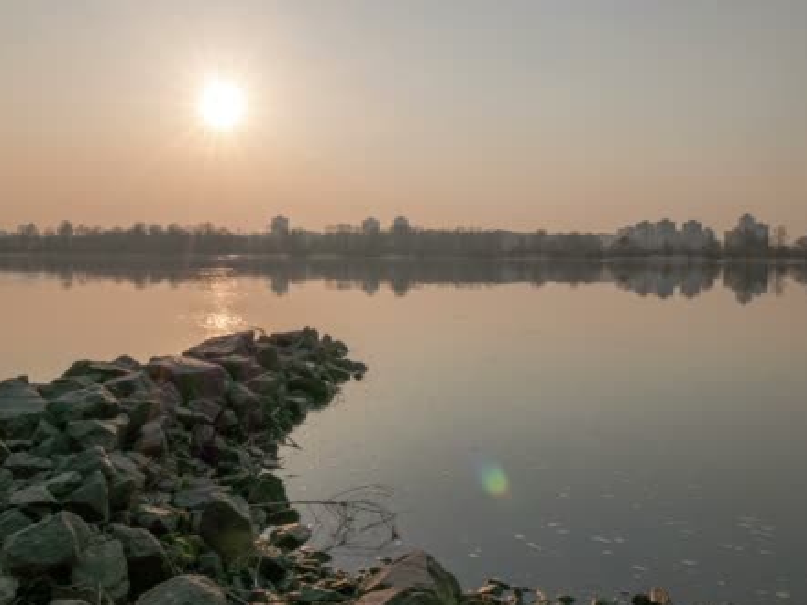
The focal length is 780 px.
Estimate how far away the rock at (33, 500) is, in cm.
585.2
